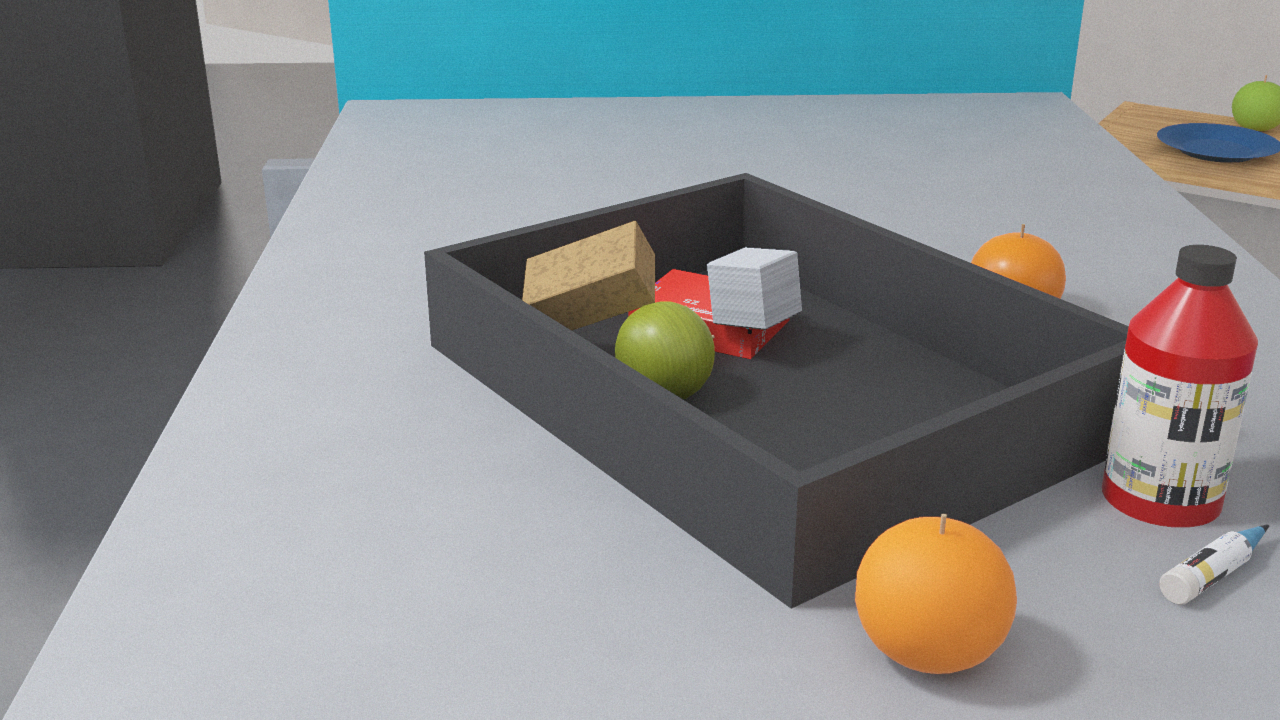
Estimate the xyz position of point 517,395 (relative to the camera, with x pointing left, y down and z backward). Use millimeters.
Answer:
(82, 24, -932)

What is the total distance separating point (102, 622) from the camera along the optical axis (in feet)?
2.38

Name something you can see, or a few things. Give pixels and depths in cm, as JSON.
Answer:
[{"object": "bottle", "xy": [1181, 396], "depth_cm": 77.0}, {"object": "block", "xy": [754, 288], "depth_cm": 95.4}]

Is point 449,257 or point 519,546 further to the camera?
point 449,257

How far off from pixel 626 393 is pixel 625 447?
3.7cm

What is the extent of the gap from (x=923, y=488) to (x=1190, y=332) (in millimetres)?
169

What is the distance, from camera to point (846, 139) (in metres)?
1.49

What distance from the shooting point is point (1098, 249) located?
1.20 metres

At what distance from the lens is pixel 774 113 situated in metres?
1.57

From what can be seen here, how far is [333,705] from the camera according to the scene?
26.24 inches

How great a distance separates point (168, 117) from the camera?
3.49 metres

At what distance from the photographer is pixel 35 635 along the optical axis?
82.72 inches

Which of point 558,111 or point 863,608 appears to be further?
point 558,111

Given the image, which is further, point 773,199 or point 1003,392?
point 773,199

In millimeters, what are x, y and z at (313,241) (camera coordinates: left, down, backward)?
(287, -104, -1217)

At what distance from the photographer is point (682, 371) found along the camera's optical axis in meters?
0.90

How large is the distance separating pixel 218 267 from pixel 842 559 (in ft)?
9.60

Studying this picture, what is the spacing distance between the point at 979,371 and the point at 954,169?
18.42 inches
